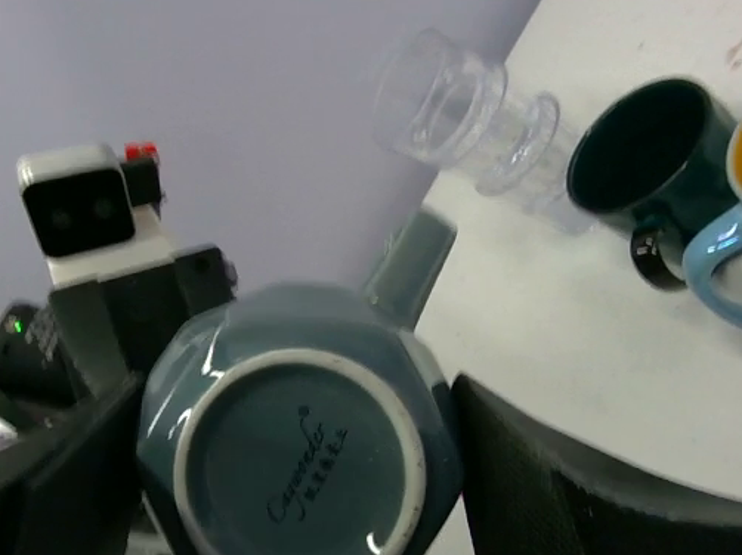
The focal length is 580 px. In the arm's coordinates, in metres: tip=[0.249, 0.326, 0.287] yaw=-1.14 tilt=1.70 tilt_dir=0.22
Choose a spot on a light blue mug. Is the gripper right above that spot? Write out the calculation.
Light blue mug: at (735, 231)
Spot straight below the gripper: right of the image
Offset right in the image: about 0.084 m (as if seen from straight overhead; perspective puts the point's pixel left of the landing spot)
Offset up in the image: about 0.102 m
Image right, in the arm's axes = (cos(yaw), sin(yaw)) = (cos(-1.14), sin(-1.14)) = (0.418, -0.909)
Image up, in the arm's axes = (-sin(yaw), cos(yaw)) = (0.909, 0.418)
Move = offset right * image right + offset up * image up = 0.084 * (0.418, -0.909) + 0.102 * (0.909, 0.418) = (0.128, -0.034) m
New position = tip + move = (0.249, 0.326) + (0.128, -0.034) = (0.377, 0.292) m
Distance to move = sqrt(0.128^2 + (-0.034)^2) = 0.132 m
Lined up (within 0.02 m)? 0.132 >= 0.02, so no
